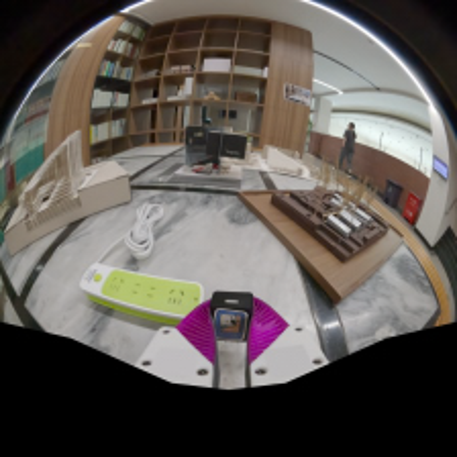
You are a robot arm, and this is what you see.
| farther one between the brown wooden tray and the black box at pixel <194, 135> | the black box |
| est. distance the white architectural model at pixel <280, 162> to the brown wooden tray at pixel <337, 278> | 89 cm |
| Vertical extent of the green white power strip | 3 cm |
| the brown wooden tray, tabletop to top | 2 cm |
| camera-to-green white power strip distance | 20 cm |
